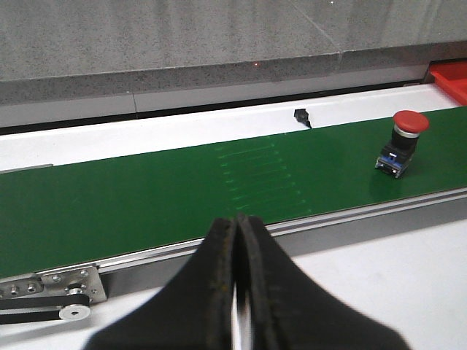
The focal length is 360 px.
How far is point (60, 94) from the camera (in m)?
0.572
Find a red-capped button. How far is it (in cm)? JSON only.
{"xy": [409, 120], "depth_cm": 40.1}
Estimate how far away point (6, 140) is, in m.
0.586
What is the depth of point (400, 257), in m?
0.436
